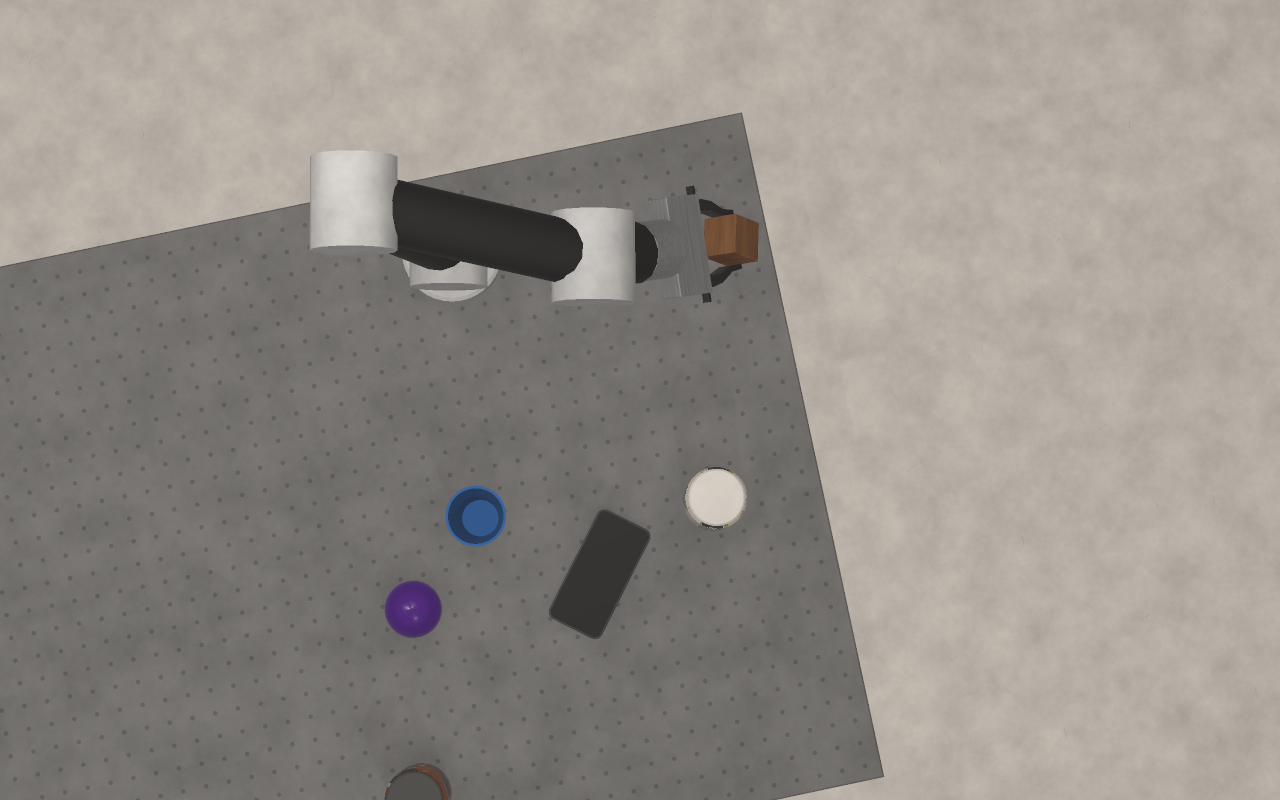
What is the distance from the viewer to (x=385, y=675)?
3394 millimetres

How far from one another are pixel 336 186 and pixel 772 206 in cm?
132.9

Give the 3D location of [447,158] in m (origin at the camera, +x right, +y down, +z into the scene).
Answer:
(-0.275, -0.344, 4.159)

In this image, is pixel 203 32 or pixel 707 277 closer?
pixel 707 277

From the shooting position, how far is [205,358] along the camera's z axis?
341.6cm

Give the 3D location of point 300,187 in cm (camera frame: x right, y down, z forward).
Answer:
(-48.4, -30.3, 415.5)

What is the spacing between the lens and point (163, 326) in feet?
11.216

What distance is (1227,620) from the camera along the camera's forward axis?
4.122m

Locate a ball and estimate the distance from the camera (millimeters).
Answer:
(413, 609), 3332 millimeters

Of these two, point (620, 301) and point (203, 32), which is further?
point (203, 32)

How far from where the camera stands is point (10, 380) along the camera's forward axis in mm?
3414

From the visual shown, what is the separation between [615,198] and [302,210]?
36.8cm

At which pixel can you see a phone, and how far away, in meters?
(599, 574), 3.394 meters

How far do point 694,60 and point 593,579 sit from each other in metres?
1.049

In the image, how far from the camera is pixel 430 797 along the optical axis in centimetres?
326.4

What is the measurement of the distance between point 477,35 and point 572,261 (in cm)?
119.8

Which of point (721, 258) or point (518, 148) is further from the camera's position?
point (518, 148)

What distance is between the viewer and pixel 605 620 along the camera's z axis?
3.391 metres

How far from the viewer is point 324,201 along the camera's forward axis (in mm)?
2929
